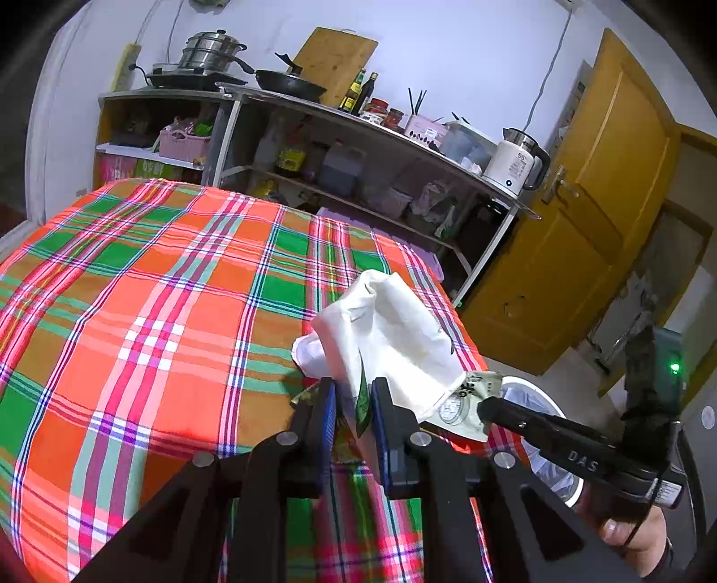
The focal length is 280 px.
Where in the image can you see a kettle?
[515,163]

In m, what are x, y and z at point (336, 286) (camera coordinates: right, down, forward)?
(-0.022, -0.030, 0.308)

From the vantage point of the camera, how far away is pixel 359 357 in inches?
4.55

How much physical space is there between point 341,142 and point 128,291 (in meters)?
1.073

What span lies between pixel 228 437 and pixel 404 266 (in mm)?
354

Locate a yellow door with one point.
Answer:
(582, 202)

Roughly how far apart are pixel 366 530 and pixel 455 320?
0.294 metres

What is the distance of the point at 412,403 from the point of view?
5.33 inches

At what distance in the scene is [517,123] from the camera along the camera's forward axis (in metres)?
0.927

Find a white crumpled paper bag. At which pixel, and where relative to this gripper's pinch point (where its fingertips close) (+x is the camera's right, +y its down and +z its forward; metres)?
(395, 332), offset (0.020, -0.025, 0.006)

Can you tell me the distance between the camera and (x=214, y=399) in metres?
0.150

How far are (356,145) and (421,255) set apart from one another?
0.550 meters

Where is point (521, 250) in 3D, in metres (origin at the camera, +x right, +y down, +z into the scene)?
(0.689, -0.262, 0.979)

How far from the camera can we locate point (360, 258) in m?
0.382

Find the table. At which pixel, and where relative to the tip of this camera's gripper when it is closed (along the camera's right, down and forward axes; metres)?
(134, 292), offset (-0.185, -0.053, 0.045)

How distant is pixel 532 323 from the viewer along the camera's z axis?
1.189m

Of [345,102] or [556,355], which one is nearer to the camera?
[345,102]

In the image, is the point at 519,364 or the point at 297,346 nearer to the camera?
the point at 297,346

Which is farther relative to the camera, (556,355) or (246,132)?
(556,355)

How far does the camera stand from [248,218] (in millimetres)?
339

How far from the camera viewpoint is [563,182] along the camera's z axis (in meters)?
0.766
